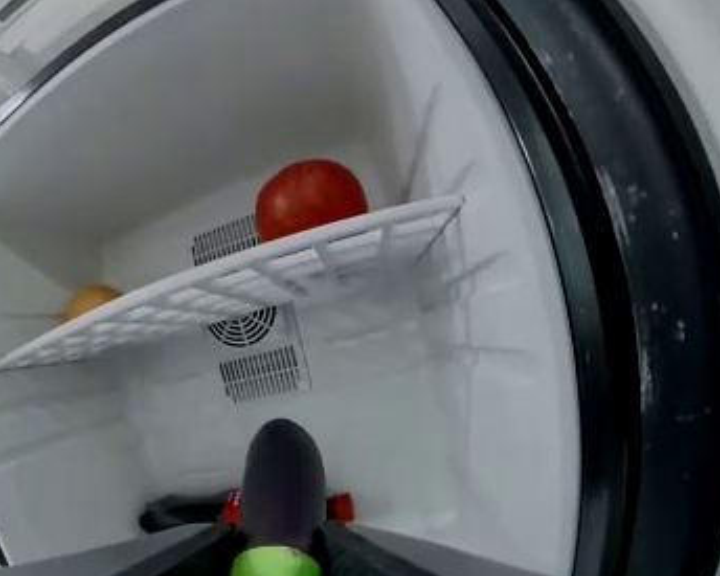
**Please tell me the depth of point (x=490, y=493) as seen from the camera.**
Approx. 172 mm.

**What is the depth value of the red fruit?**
Approx. 203 mm.

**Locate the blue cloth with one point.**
Not in view.

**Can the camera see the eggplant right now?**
Yes.

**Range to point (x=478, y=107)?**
Approx. 121 mm.

